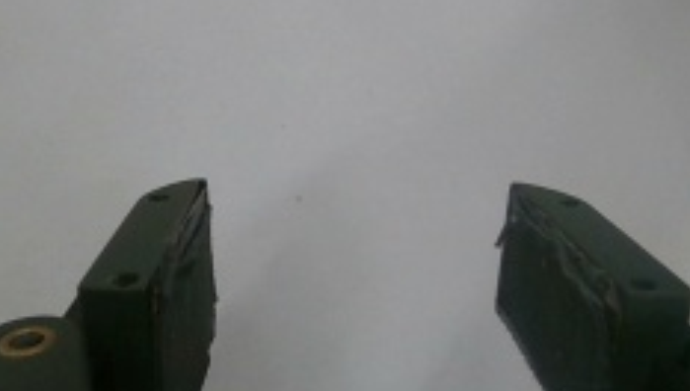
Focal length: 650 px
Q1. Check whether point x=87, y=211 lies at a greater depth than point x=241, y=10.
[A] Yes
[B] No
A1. [B]

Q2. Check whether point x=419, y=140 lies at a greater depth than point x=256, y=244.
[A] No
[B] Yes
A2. [B]

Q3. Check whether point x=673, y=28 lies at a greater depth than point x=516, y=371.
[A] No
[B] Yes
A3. [B]

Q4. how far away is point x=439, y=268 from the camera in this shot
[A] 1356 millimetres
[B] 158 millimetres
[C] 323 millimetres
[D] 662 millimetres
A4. [B]

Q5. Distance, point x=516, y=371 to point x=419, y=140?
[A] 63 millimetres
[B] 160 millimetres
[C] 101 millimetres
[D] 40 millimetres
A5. [A]

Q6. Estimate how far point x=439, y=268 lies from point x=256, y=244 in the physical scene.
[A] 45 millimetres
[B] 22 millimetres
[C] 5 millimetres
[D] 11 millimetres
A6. [A]

